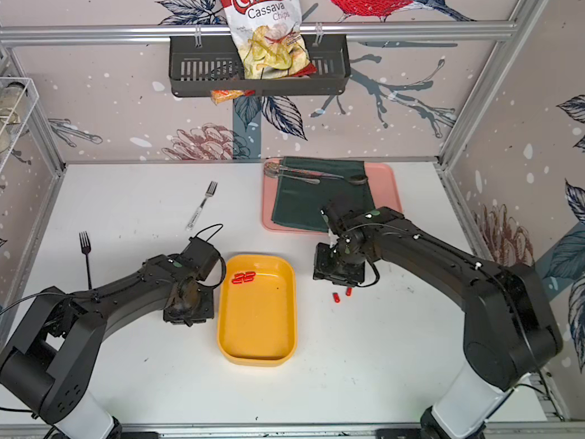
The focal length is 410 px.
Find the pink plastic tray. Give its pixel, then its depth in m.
(383, 179), 1.179 m
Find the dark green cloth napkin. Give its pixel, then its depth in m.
(309, 206), 1.119 m
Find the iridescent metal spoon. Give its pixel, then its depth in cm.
(275, 170), 120.5 cm
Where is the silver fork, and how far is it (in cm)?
(211, 190), 115.8 cm
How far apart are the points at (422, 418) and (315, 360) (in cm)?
22.8
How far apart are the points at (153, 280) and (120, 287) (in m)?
0.061
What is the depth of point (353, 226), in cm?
68.0
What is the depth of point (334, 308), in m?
0.938
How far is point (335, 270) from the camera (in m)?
0.801
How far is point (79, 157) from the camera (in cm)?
126.5
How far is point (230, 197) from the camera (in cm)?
114.5
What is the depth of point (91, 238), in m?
1.062
